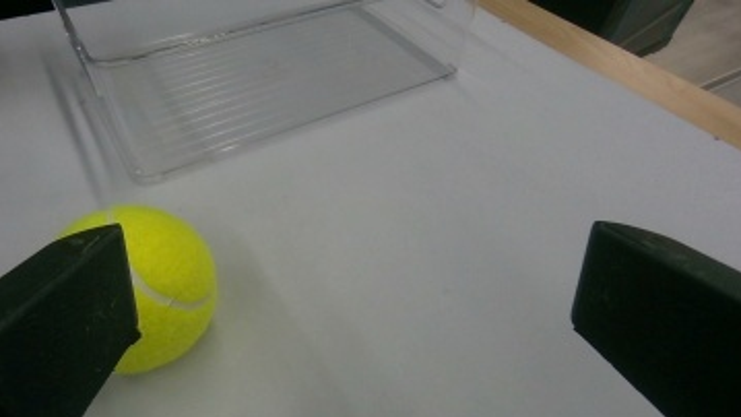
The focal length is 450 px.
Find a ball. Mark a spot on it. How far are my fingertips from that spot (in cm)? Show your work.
Where the fingertips would meet: at (356, 273), depth ≈ 11.2 cm
Ball: at (155, 285), depth ≈ 15.7 cm
Ahead = object depth - fingertip depth = 15.7 - 11.2 = 4.5 cm
Right of the fingertips ≈ -6.7 cm
Down from the fingertips ≈ 0.7 cm
Distance = √(ahead² + right² + down²) = √(4.5² + (-6.7)² + 0.7²) = 8.1 cm
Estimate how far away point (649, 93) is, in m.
0.375
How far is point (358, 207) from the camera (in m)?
0.259
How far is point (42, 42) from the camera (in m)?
0.364
